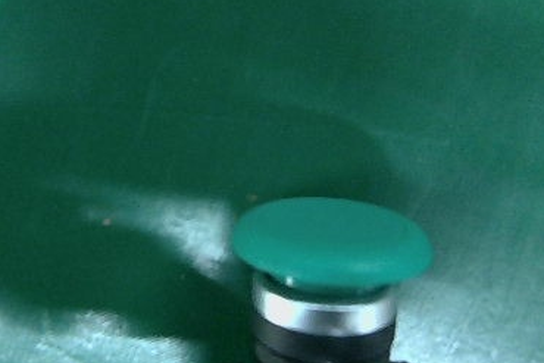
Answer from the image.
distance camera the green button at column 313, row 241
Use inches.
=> Roughly 5.2 inches from the viewpoint.
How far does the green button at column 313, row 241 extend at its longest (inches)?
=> Probably 1.5 inches.
